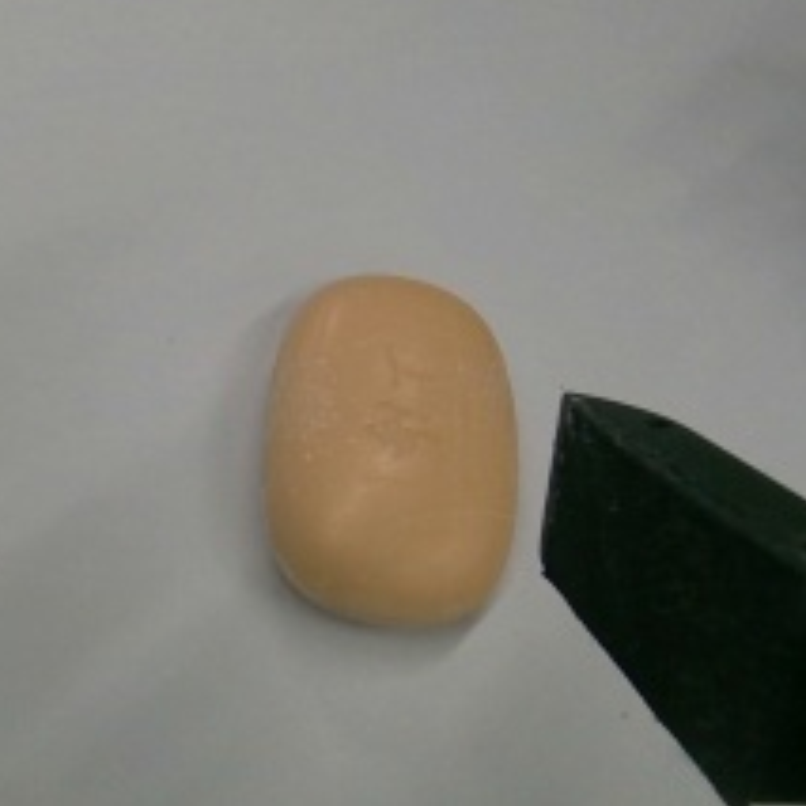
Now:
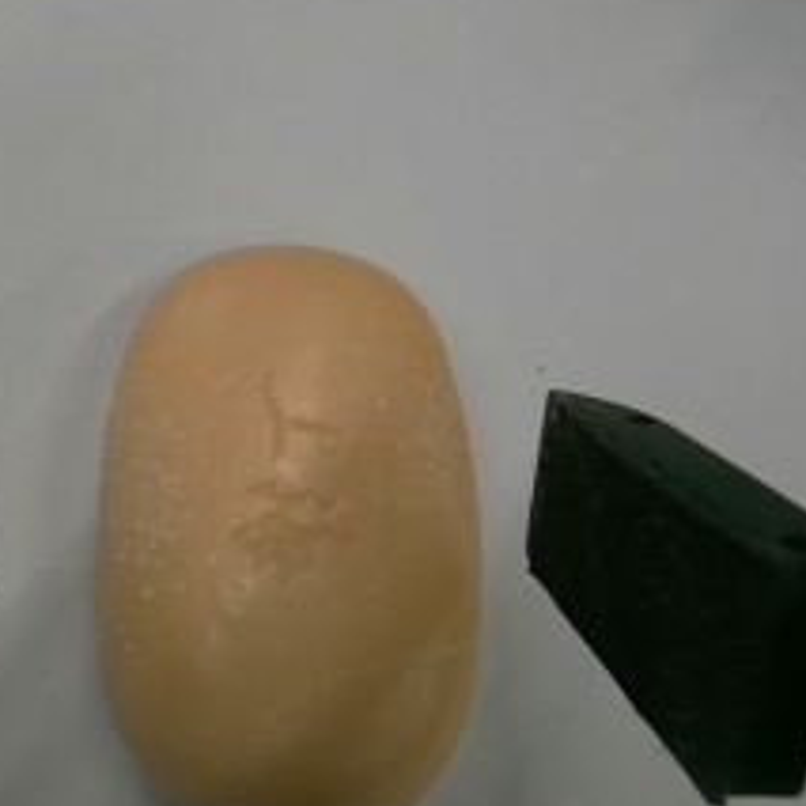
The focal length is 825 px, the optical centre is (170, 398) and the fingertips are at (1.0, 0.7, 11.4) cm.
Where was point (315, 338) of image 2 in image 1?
[418, 326]
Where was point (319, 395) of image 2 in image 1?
[421, 358]
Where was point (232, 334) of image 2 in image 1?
[365, 318]
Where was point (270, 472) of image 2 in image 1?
[390, 396]
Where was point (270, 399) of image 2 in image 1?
[390, 356]
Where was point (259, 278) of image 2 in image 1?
[381, 289]
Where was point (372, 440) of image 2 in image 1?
[454, 388]
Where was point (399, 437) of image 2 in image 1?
[471, 389]
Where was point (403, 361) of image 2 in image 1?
[474, 347]
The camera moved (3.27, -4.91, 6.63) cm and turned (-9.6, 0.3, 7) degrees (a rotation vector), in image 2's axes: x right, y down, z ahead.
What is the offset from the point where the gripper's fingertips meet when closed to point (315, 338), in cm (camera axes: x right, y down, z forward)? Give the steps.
Same point in image 1: (418, 326)
Lens distortion: small
With the camera's turn undone = (418, 326) rotated by (9.6, -0.3, -7) degrees = (402, 153)
Disparity in y = 153 - 338 = -185 px
Pixels from centre = 153 - 398 = -245 px
Depth = (focal length × move down - pixels from centre × move ahead) / disparity = (825 × (-4.91) - (-245) × 6.63) / (-185) = (-4050.75 - (-1624.35)) / (-185) = -2426.4 / (-185) = 13.1 cm
Right of the camera = (x - centre x) × depth / focal length = (315 - 170) × 13.1 / 825 = 2.3 cm
Down from the camera = (y - centre y) × depth / focal length = (338 - 398) × 13.1 / 825 = -1.0 cm
Offset = (right, down, depth) - fingertips = (2.3, -1.0, 13.1) - (1.0, 0.7, 11.4) = (1.3, -1.7, 1.7) cm
Would the fingertips close on that exact spot? no
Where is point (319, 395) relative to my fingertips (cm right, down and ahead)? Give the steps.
Same point in image 1: (421, 358)
Lens distortion: small
With the camera's turn undone = (421, 358) rotated by (9.6, -0.3, -7) degrees = (407, 186)
Disparity in y = 186 - 395 = -209 px
Pixels from centre = 186 - 398 = -212 px
Depth = (focal length × move down - pixels from centre × move ahead) / disparity = (825 × (-4.91) - (-212) × 6.63) / (-209) = (-4050.75 - (-1405.56)) / (-209) = -2645.19 / (-209) = 12.7 cm
Right of the camera = (x - centre x) × depth / focal length = (319 - 170) × 12.7 / 825 = 2.3 cm
Down from the camera = (y - centre y) × depth / focal length = (395 - 398) × 12.7 / 825 = 0.0 cm
Offset = (right, down, depth) - fingertips = (2.3, 0.0, 12.7) - (1.0, 0.7, 11.4) = (1.3, -0.7, 1.3) cm
Would the fingertips close on that exact spot? maybe
